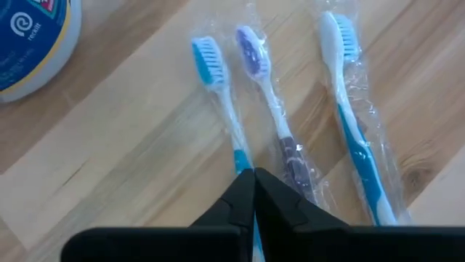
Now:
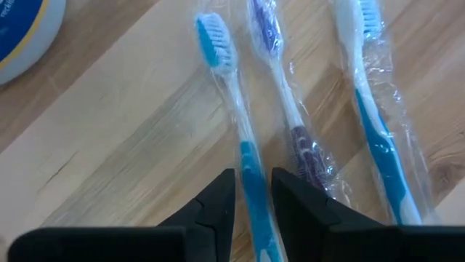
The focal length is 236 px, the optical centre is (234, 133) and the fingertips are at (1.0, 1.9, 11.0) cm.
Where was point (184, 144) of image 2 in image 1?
[187, 152]
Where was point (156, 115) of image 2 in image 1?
[160, 127]
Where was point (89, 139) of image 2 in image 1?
[101, 146]
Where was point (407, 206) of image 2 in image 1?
[382, 207]
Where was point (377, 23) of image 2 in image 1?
[355, 48]
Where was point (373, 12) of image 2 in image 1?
[352, 38]
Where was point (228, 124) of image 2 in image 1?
[224, 135]
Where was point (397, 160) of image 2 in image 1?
[374, 166]
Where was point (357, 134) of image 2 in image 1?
[340, 143]
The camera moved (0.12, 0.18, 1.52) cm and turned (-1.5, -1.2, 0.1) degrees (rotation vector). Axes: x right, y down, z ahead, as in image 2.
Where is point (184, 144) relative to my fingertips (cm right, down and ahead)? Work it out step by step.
Match in image 1: (187, 152)
Lens distortion: small
Corrected for the turn = (187, 152) rotated by (1.5, 1.2, -0.1) degrees = (192, 146)
Disparity in x = 192 - 184 = 8 px, too small to triangulate
Depth by eye ≈ 11.9 cm
Right of the camera = (x - centre x) * depth / focal length = (184 - 234) * 11.9 / 236 = -2.5 cm
Down from the camera = (y - centre y) * depth / focal length = (144 - 133) * 11.9 / 236 = 0.6 cm
Offset = (right, down, depth) - fingertips = (-2.5, 0.6, 11.9) - (1.0, 1.9, 11.0) = (-3.5, -1.3, 0.9) cm
Between the fingers? maybe
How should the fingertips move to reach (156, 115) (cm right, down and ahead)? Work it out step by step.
Match in image 1: (160, 127)
Lens distortion: small
Corrected for the turn = (160, 127) rotated by (1.5, 1.2, -0.1) degrees = (165, 121)
Disparity in x = 165 - 156 = 9 px, too small to triangulate
Depth by eye ≈ 12.1 cm
Right of the camera = (x - centre x) * depth / focal length = (156 - 234) * 12.1 / 236 = -4.0 cm
Down from the camera = (y - centre y) * depth / focal length = (115 - 133) * 12.1 / 236 = -0.9 cm
Offset = (right, down, depth) - fingertips = (-4.0, -0.9, 12.1) - (1.0, 1.9, 11.0) = (-5.0, -2.8, 1.1) cm
Between the fingers? no
